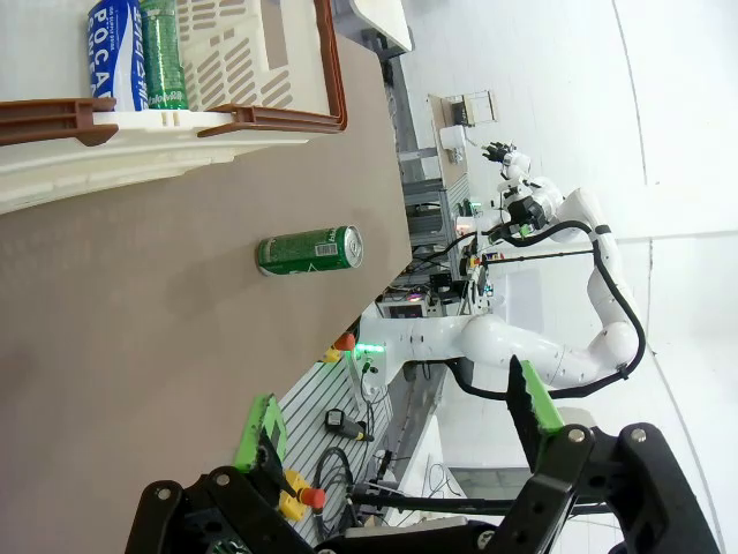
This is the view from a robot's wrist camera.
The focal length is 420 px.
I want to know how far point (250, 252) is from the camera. 527 mm
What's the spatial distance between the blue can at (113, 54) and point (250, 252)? 306 mm
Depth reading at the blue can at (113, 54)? 270 mm
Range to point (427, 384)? 4341 mm
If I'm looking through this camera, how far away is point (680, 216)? 3404 mm
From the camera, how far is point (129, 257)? 350 mm
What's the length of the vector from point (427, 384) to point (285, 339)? 3947 mm
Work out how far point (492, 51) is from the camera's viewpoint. 3708 mm
